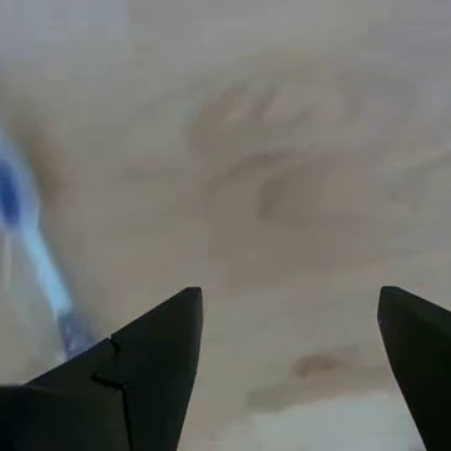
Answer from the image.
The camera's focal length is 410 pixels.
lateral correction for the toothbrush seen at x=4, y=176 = Left
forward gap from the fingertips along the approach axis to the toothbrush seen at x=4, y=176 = 0.04 meters
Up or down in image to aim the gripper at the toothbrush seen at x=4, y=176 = Up
